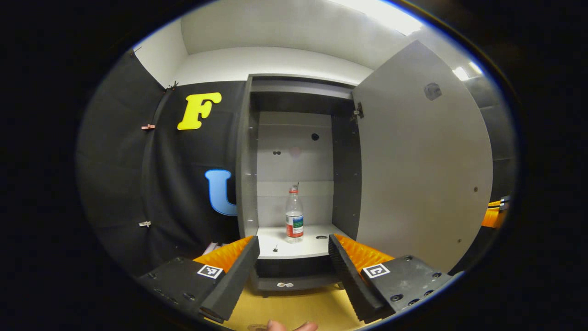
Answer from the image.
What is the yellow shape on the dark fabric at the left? A letter F
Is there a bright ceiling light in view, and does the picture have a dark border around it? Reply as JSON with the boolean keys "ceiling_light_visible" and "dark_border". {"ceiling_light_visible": true, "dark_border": true}
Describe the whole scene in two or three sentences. A wide fisheye view shows an open dark grey cabinet with a clear plastic bottle standing inside it. Two gripper jaws with orange parts and square black-and-white markers reach in from the bottom of the view. Dark fabric hangs on the left with a yellow letter F and a blue letter on it, and fingertips show at the bottom edge.
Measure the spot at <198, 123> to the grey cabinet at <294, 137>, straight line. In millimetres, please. About 606 mm.
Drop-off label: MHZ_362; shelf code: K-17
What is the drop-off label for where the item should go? The drop-off label is MHZ_362.
